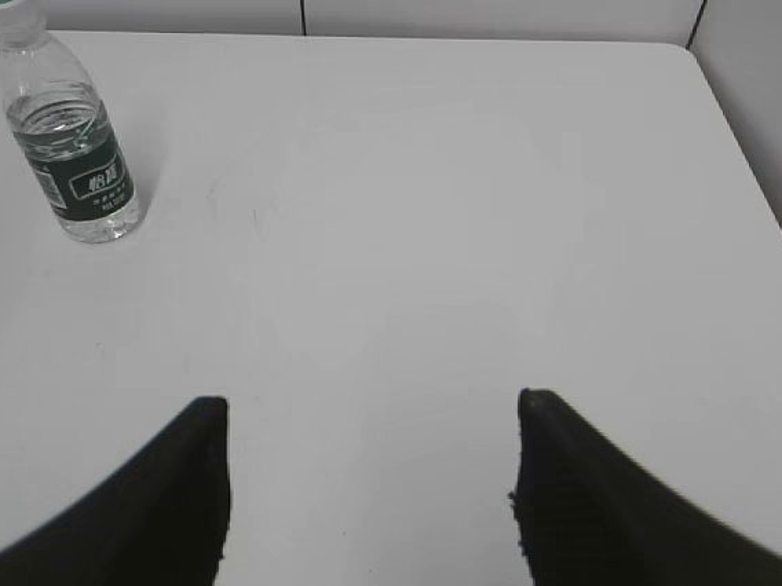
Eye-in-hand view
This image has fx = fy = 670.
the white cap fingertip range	37.2 centimeters
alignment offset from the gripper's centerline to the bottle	18.4 centimeters to the left, 0.8 centimeters up
